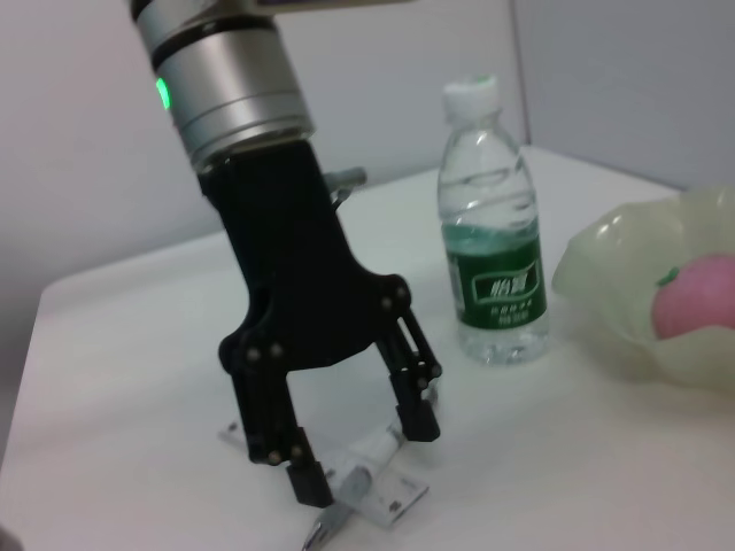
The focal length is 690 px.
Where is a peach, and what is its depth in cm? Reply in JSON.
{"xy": [698, 301], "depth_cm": 38.3}
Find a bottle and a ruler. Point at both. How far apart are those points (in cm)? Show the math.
Bottle: at (494, 263), depth ≈ 41.1 cm
Ruler: at (386, 495), depth ≈ 35.4 cm
Gap in the image plane ≈ 13.6 cm
Depth gap = 41.1 − 35.4 = 5.7 cm
Distance = √(gap in the image plane² + depth gap²) = √(13.6² + 5.7²) = 14.7 cm
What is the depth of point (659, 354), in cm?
36.2
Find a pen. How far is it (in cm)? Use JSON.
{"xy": [337, 519], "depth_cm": 34.5}
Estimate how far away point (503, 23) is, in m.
0.822
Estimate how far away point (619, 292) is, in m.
0.461
